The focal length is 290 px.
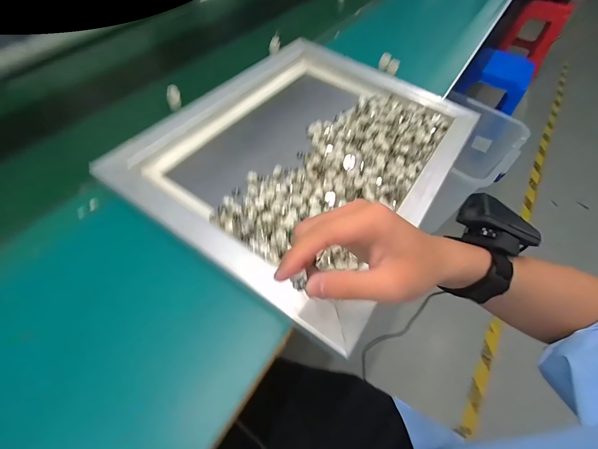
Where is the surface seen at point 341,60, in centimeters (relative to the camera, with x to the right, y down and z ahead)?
(9.0, -35.1, 62.2)

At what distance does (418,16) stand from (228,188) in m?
1.256

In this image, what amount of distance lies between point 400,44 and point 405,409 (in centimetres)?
145.0

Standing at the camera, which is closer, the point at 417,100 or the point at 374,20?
the point at 417,100

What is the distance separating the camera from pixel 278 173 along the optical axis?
43.7cm

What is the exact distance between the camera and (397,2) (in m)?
1.255

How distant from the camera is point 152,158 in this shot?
17.06 inches

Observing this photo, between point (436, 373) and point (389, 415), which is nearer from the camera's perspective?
point (389, 415)

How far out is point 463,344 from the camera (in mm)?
1064

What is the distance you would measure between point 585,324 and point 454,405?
97.4cm

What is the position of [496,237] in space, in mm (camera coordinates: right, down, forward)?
(168, 11, 247)

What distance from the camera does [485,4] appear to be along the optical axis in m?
1.000

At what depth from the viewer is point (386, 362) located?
3.622ft

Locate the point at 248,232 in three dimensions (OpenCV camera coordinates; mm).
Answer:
(-66, 10, 381)

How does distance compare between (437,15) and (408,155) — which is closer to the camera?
(408,155)

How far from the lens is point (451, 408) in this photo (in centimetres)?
103.0

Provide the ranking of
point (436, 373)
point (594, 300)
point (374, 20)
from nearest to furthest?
point (594, 300)
point (436, 373)
point (374, 20)

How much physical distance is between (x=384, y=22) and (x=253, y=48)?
2.098 ft

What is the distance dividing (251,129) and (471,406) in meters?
1.078

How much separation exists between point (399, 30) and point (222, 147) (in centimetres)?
125.3

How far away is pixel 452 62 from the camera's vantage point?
1187 mm

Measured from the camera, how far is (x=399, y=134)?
1.603ft

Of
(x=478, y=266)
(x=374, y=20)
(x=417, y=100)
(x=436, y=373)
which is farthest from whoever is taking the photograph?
(x=374, y=20)
